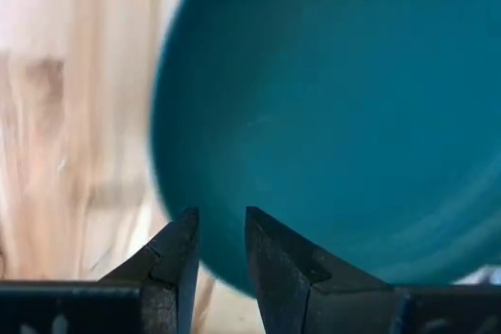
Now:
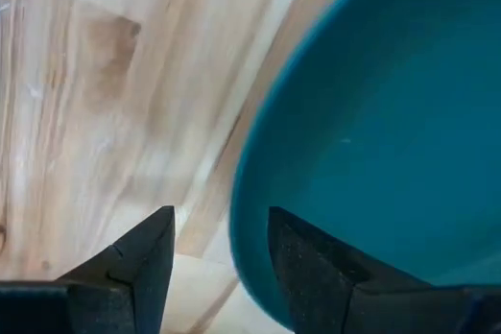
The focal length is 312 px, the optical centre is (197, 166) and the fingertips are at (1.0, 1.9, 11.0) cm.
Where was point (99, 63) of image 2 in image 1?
[40, 98]
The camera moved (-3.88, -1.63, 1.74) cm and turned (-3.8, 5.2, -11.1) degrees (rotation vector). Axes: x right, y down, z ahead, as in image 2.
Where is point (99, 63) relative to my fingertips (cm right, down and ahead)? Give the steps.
Match in image 1: (40, 98)
Lens distortion: small
Without the rotation = (40, 98) rotated by (3.8, -5.2, 11.1) degrees = (19, 38)
Shift in x = 19 − 99 = -80 px
Pixels from centre = 19 − 197 = -178 px
Depth = (focal length × move right − pixels from centre × move ahead) / shift = (312 × (-3.88) − (-178) × 1.74) / (-80) = (-1210.56 − (-309.72)) / (-80) = -900.84 / (-80) = 11.3 cm
Right of the camera = (x − centre x) × depth / focal length = (99 − 197) × 11.3 / 312 = -3.5 cm
Down from the camera = (y − centre y) × depth / focal length = (63 − 166) × 11.3 / 312 = -3.7 cm
Offset = (right, down, depth) − fingertips = (-3.5, -3.7, 11.3) − (1.0, 1.9, 11.0) = (-4.5, -5.6, 0.3) cm
Would the fingertips close on that exact spot? no
